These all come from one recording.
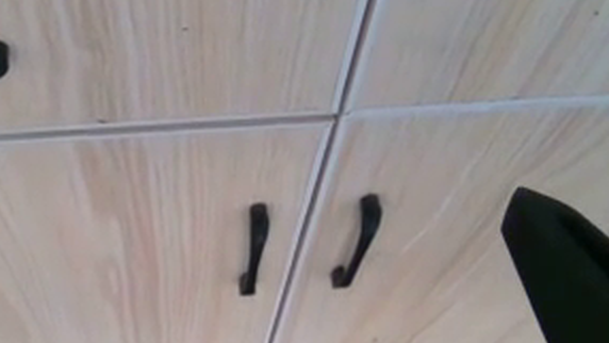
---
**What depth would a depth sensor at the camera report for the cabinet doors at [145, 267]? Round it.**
20 in

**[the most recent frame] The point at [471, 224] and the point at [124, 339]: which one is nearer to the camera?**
The point at [471, 224]

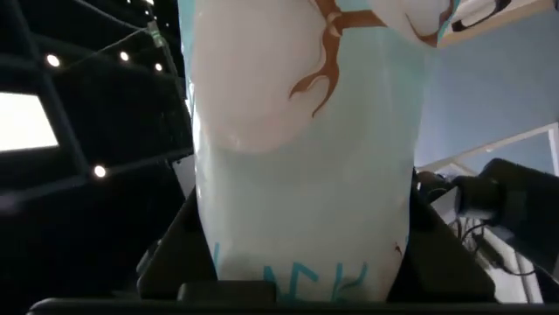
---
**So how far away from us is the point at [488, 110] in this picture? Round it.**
66 in

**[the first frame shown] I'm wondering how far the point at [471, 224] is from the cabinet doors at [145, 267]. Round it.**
9 in

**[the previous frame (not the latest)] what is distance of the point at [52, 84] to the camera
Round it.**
13 in

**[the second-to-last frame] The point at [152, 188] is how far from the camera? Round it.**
16 in

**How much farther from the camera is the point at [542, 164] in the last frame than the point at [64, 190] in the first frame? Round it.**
45 in

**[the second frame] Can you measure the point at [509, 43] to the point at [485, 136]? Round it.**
20 in

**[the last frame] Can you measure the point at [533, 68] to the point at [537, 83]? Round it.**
3 in

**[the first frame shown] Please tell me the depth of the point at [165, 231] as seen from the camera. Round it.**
18 in

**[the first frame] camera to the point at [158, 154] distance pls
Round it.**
15 in

